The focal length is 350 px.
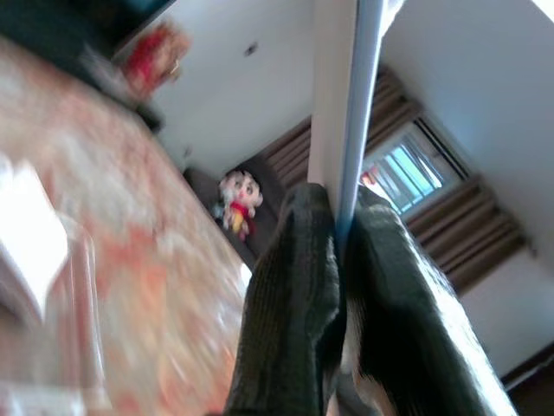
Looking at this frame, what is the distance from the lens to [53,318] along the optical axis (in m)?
0.291

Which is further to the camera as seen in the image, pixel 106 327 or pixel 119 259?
pixel 119 259

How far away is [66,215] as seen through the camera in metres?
0.392

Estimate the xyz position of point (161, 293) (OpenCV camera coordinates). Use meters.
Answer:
(-0.153, 0.119, 0.459)

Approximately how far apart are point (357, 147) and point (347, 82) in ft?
0.040

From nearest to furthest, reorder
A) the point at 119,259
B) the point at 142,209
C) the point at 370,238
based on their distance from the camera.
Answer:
the point at 370,238
the point at 119,259
the point at 142,209

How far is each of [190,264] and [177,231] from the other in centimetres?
7.5

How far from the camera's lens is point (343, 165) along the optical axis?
0.225 feet

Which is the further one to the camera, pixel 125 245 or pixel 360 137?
pixel 125 245

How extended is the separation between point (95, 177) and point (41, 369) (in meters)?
0.322

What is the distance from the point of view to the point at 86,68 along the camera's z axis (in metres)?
0.882

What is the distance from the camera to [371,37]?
0.061 m

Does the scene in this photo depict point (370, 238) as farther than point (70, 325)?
No

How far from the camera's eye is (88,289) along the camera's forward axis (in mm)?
347

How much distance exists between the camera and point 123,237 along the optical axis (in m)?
0.468

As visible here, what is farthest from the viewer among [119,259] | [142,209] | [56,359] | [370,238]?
[142,209]

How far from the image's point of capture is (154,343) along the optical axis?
0.381m

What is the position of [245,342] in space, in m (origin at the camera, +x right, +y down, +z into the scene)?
(-0.006, 0.025, 0.062)

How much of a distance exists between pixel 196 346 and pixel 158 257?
0.142m

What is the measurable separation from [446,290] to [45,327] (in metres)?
0.320

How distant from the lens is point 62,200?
16.05 inches

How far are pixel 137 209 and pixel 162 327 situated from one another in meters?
0.218

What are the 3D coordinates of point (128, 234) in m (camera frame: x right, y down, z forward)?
(-0.207, 0.044, 0.485)
